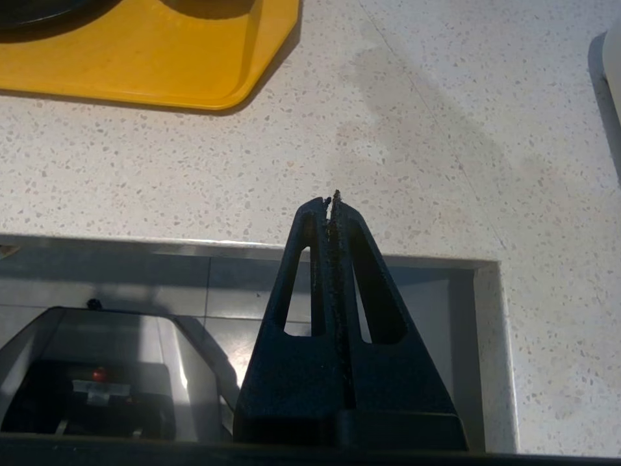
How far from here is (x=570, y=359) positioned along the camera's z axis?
0.275 meters

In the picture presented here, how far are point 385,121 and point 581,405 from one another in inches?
8.81

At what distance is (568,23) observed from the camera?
1.129ft

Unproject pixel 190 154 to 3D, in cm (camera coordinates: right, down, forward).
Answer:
(-8.4, -5.4, 28.2)

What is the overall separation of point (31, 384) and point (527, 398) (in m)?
0.882

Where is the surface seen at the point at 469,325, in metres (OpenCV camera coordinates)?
(0.116, 0.068, 0.313)

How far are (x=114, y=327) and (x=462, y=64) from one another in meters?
0.797

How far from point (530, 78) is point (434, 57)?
0.246ft

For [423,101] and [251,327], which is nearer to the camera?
[423,101]

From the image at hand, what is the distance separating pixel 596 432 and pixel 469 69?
0.260 m

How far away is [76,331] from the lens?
0.821m

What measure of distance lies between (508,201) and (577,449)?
0.159m

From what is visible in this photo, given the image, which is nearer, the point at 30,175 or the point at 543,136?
the point at 30,175

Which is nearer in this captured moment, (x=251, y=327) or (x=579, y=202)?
(x=579, y=202)

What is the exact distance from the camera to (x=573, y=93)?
327 millimetres

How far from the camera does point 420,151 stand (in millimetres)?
299

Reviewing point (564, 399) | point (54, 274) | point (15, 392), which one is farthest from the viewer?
point (54, 274)

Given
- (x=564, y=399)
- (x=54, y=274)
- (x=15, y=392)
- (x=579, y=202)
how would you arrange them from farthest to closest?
1. (x=54, y=274)
2. (x=15, y=392)
3. (x=579, y=202)
4. (x=564, y=399)

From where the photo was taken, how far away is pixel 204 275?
1130mm

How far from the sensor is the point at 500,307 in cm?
28.1

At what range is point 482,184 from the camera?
298 millimetres

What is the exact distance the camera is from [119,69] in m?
0.294

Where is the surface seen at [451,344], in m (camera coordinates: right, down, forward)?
(0.105, 0.084, 0.319)
